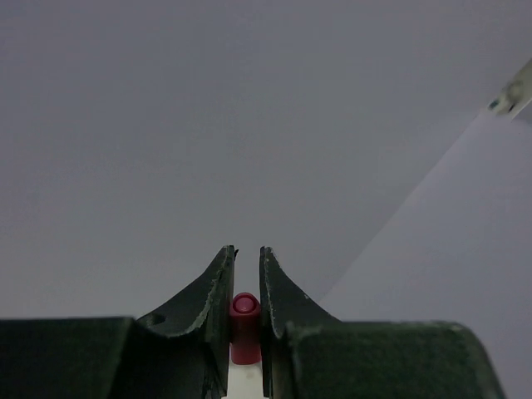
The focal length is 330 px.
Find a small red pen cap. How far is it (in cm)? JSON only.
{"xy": [244, 312], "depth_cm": 11.3}
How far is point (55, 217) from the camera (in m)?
0.46
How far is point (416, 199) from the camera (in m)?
0.82
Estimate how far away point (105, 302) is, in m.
0.58
